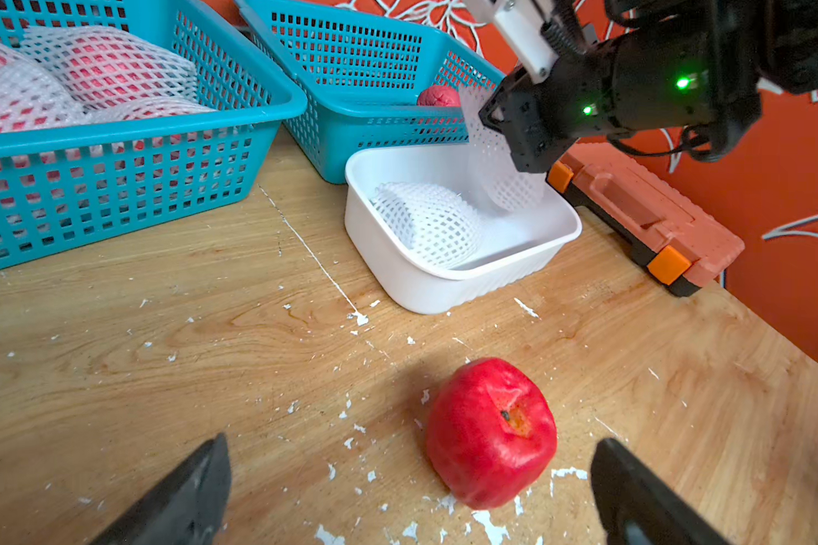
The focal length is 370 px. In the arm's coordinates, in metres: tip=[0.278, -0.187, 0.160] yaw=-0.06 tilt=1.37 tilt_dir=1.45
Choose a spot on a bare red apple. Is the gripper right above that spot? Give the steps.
Bare red apple: pixel (491, 430)
Going straight down, the gripper lands: below the picture
Error right in the picture ≈ 0.069 m
Error up in the picture ≈ 0.054 m
Picture right, in the arm's axes = (cos(yaw), sin(yaw)) = (cos(-0.06), sin(-0.06)) = (0.998, -0.060)
Picture up, in the arm's axes = (-sin(yaw), cos(yaw)) = (0.060, 0.998)
Move = error right × picture right + error up × picture up = 0.069 × (0.998, -0.060) + 0.054 × (0.060, 0.998) = (0.072, 0.050) m
New position = tip + move = (0.278, -0.187) + (0.072, 0.050) = (0.350, -0.137) m
Distance to move = √(0.072² + 0.050²) = 0.088 m
Lined up (within 0.02 m)? 0.088 ≥ 0.02, so no
